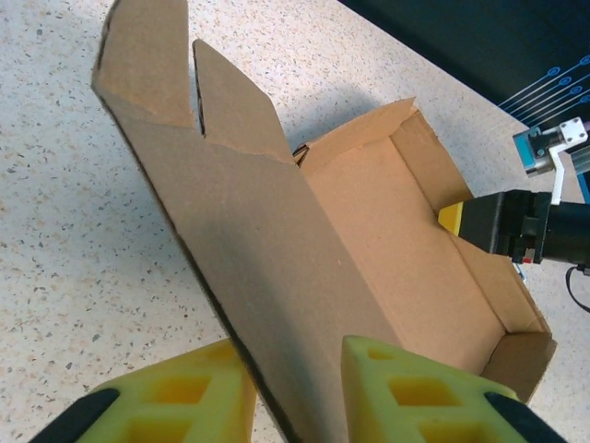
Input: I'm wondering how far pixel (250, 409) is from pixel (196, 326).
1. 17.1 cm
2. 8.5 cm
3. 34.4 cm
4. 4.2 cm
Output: 1
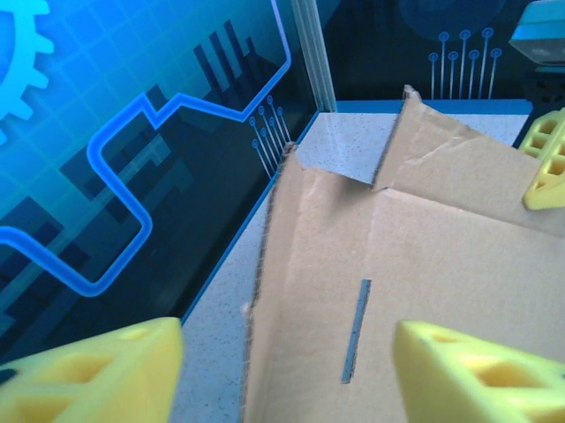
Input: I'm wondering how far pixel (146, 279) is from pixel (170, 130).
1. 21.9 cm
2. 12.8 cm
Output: 1
